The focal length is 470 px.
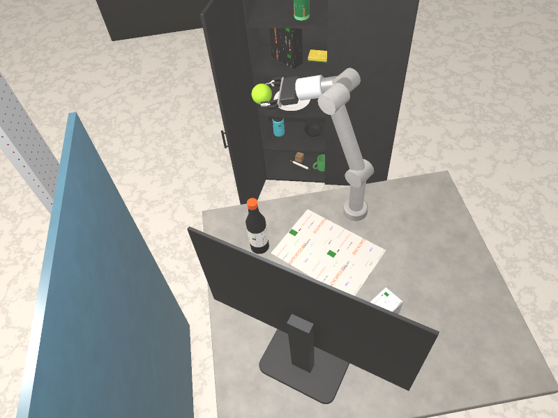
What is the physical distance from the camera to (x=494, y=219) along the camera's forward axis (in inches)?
101.89

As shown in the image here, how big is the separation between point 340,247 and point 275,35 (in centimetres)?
119.3

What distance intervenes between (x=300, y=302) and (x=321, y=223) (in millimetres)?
585

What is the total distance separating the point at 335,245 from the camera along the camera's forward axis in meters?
1.50

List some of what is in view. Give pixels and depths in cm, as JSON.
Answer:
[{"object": "bottle", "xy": [257, 228], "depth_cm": 138.7}, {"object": "monitor", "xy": [312, 322], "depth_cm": 105.2}]

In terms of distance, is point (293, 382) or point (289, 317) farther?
point (293, 382)

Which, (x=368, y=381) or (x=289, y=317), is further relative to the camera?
(x=368, y=381)

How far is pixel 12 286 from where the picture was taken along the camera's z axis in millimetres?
2529

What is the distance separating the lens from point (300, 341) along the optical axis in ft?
3.60

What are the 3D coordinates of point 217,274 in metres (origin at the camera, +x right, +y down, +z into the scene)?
(-0.146, 0.156, 1.112)

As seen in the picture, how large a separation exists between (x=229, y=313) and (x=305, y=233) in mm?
361

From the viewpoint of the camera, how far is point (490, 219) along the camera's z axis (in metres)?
2.59

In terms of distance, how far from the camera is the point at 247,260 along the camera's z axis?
971 millimetres

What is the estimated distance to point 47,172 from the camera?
235.6 cm

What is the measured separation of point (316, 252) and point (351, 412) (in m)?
0.48

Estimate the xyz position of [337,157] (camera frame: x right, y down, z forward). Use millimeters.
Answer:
(325, -286, 2619)

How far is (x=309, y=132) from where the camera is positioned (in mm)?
2712

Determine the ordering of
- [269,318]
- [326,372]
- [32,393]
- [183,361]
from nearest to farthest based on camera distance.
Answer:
[32,393]
[269,318]
[326,372]
[183,361]
